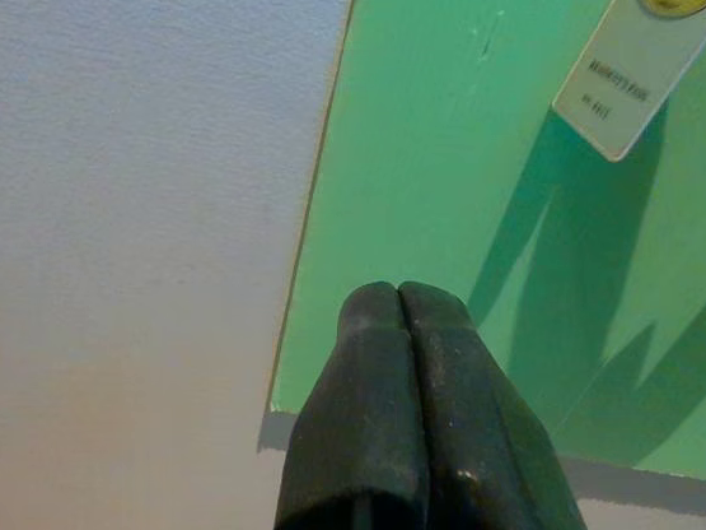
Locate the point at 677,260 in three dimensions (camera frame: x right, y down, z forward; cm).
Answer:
(15.7, -0.2, 24.9)

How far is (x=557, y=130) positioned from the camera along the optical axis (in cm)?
21.1

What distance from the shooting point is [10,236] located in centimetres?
25.5

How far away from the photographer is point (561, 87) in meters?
0.200

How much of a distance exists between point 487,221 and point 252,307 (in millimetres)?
129

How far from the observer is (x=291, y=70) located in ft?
0.675

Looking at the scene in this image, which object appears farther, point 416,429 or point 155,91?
point 155,91

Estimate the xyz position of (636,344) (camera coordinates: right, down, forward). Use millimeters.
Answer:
(155, 44, 281)

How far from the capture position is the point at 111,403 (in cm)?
32.3

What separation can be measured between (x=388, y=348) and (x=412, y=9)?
0.513 ft

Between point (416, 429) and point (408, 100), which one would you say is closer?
point (416, 429)

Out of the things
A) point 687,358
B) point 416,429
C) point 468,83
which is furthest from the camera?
point 687,358

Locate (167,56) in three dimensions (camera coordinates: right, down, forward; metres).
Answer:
(-0.074, -0.083, 0.206)

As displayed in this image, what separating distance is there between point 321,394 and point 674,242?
234 millimetres

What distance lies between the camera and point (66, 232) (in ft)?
0.832

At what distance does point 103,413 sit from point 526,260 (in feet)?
0.886

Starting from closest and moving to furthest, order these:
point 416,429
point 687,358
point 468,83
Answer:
point 416,429 → point 468,83 → point 687,358

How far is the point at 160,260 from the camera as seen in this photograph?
0.263 metres

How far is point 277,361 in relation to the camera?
290mm

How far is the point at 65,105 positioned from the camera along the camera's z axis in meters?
0.217

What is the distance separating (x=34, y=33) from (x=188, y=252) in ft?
0.362

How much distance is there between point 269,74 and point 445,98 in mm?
71
